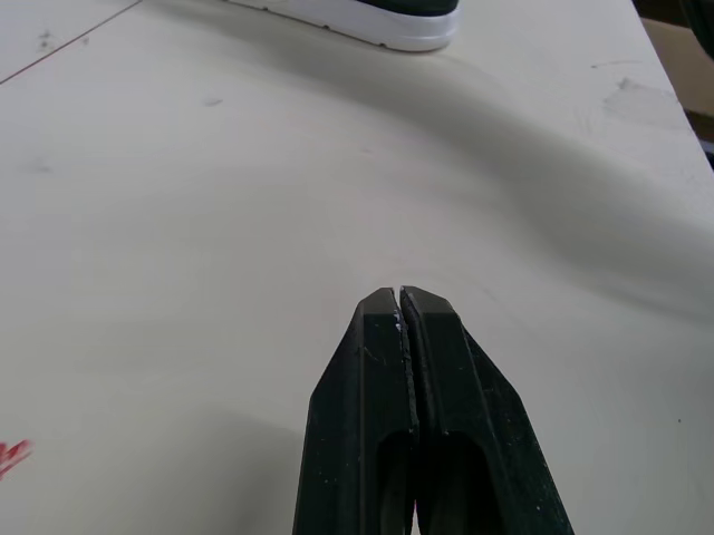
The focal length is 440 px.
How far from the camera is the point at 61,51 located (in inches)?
9.59

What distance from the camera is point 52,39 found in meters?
0.249

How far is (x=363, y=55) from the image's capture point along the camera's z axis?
30.1 cm

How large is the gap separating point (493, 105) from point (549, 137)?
4.3 cm

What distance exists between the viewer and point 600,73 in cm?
34.9

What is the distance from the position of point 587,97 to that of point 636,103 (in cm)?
4.2

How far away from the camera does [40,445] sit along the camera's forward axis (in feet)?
0.443

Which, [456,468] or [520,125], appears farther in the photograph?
[520,125]

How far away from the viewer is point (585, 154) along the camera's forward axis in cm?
27.7

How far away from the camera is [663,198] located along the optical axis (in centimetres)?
26.3

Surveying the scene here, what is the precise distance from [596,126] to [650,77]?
11.4cm

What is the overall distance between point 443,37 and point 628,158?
0.488ft

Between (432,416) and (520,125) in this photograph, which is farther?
(520,125)

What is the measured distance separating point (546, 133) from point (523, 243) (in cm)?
10.9

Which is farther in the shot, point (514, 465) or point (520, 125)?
point (520, 125)

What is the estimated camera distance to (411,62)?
0.306 metres

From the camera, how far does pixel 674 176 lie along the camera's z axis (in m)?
0.278

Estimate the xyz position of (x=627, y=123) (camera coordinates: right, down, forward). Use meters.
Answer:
(0.193, -0.104, 0.310)

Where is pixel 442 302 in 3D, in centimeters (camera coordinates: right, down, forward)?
(1.5, 0.6, 8.1)

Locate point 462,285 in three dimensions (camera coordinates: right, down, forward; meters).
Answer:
(0.045, 0.008, 0.190)
